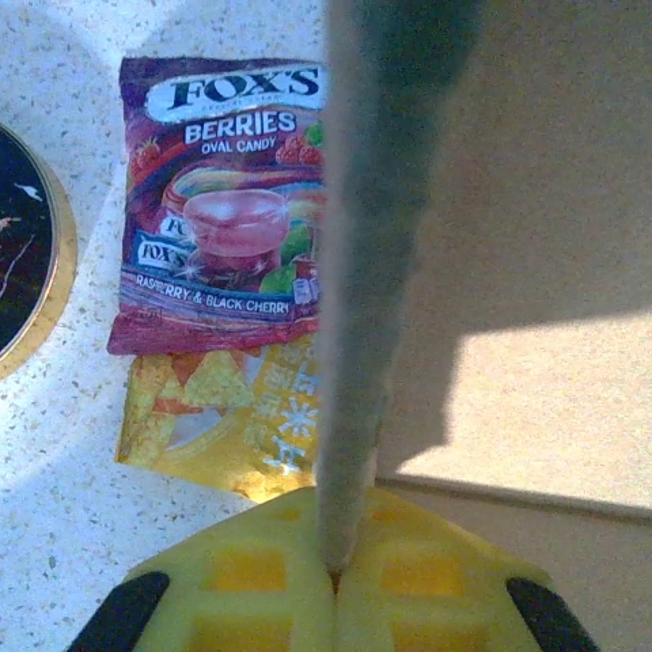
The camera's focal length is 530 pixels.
1. Trimming one side off the image so that the yellow snack packet at x=213, y=428 is cut out, which side goes, the left or right? Return JSON.
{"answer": "left"}
2. Counting pixel rows from the top of the image, which of the yellow snack packet at x=213, y=428 or the berry candy packet at x=227, y=204 has the higher row index? Return JSON.
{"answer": "the yellow snack packet"}
